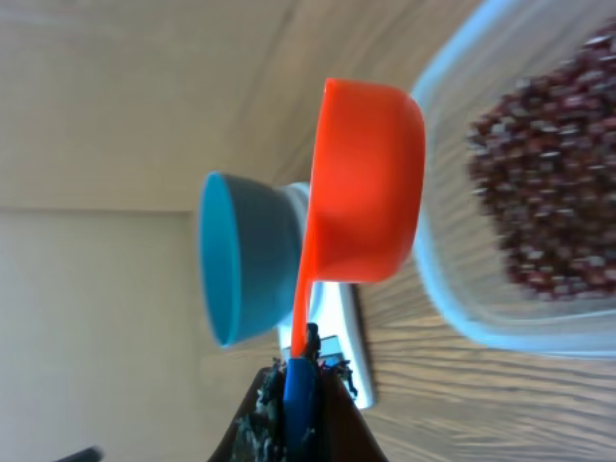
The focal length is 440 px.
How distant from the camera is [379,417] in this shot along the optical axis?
1.161 feet

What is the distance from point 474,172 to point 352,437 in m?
0.161

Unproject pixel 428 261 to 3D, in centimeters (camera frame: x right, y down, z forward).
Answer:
(8.1, 2.0, 29.0)

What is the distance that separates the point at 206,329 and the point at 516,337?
2.857ft

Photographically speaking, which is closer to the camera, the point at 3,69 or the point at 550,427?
the point at 550,427

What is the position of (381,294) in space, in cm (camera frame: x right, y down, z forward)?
(5.9, 5.1, 34.8)

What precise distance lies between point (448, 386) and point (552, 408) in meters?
0.074

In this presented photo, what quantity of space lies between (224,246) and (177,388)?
2.507ft

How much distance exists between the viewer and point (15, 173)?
2.761 feet

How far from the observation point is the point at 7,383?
3.205 feet

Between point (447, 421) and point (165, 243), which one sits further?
point (165, 243)

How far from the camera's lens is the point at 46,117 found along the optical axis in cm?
66.7

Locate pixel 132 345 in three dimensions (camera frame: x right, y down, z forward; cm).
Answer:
(-43.9, 28.7, 109.0)

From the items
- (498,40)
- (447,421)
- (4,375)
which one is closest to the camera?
(498,40)

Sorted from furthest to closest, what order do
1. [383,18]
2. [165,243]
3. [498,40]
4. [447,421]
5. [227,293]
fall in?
[165,243] > [227,293] > [383,18] > [447,421] > [498,40]

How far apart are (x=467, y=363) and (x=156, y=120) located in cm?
62.5

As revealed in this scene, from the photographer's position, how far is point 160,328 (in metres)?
1.126

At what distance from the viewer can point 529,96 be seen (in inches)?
6.91

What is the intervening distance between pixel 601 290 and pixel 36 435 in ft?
3.860

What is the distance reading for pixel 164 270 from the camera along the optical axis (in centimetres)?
116.0

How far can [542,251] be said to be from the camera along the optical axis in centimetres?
17.2

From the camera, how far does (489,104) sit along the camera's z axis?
0.241m

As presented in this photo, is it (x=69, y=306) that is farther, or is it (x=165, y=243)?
(x=165, y=243)
